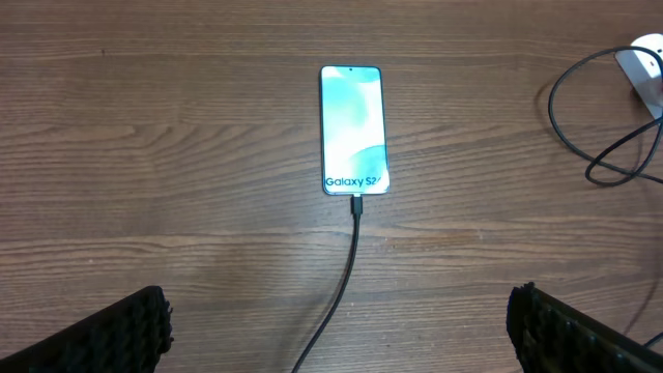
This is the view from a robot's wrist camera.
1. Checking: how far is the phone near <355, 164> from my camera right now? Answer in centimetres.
38.7 centimetres from the camera.
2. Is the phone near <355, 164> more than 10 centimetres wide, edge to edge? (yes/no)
No
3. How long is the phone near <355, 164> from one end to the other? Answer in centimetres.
around 15.6 centimetres
